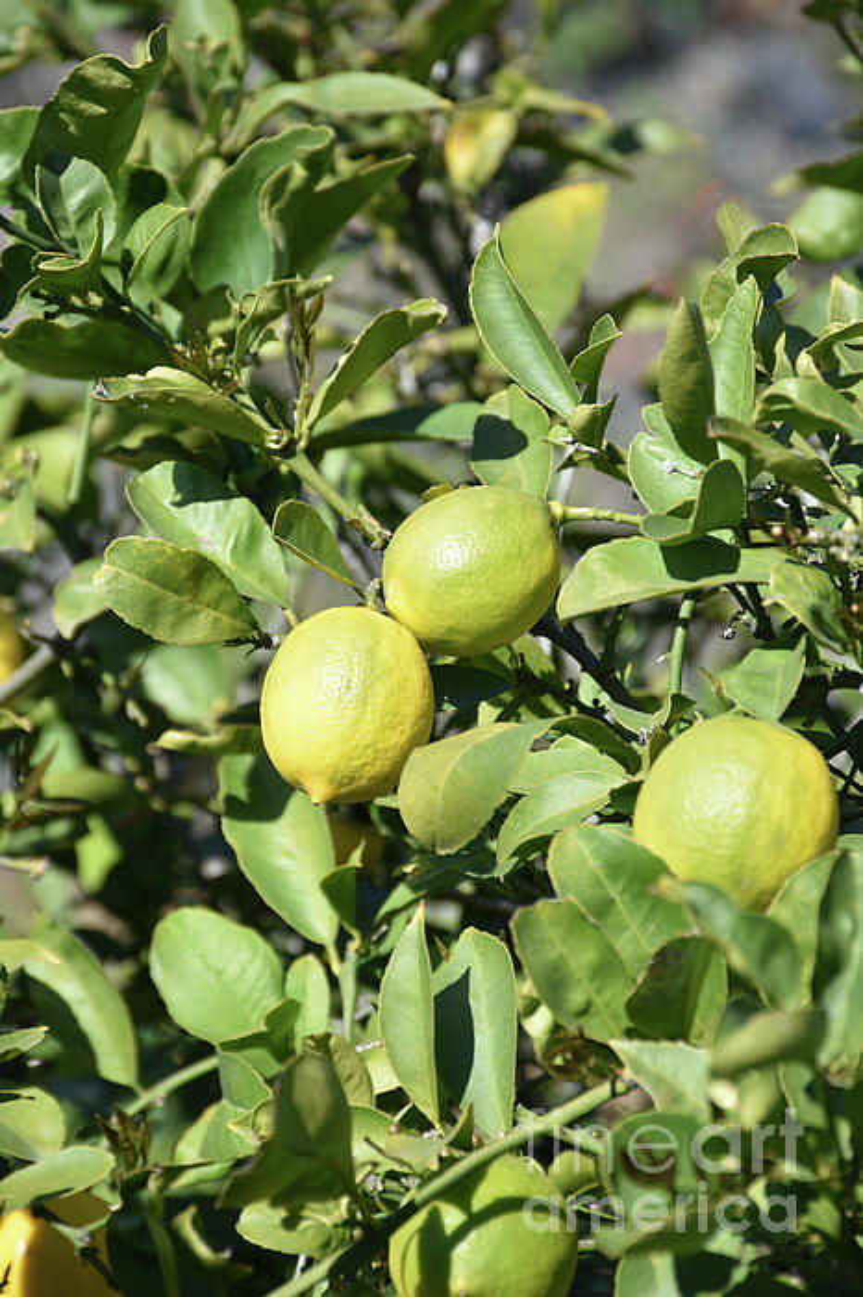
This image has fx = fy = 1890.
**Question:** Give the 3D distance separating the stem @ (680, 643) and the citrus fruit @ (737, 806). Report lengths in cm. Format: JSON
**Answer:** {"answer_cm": 9.6}

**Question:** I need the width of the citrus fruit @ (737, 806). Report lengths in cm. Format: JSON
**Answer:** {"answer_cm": 6.1}

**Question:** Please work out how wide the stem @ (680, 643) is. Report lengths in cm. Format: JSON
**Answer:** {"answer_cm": 0.5}

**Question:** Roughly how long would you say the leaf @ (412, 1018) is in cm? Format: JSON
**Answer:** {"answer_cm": 7.3}

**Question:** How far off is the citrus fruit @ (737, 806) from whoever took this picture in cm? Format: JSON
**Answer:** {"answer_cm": 56.8}

